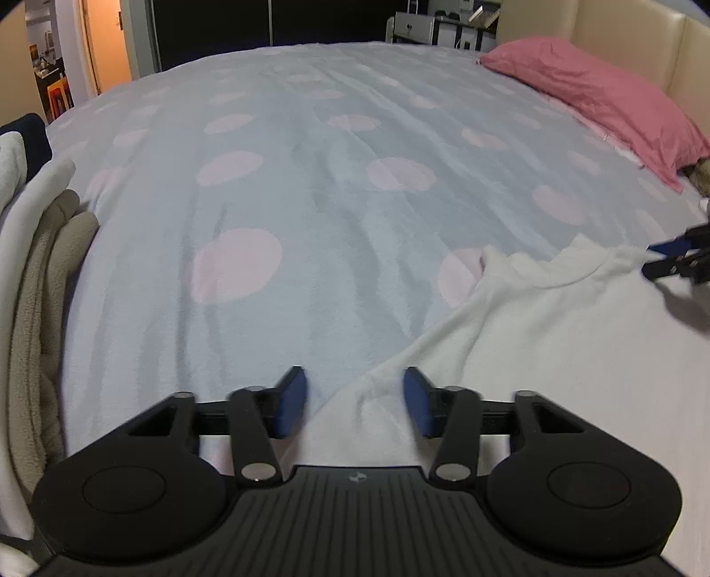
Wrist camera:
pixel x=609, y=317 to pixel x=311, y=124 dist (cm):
40
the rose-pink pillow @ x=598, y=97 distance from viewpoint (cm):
53
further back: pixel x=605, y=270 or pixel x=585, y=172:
pixel x=585, y=172
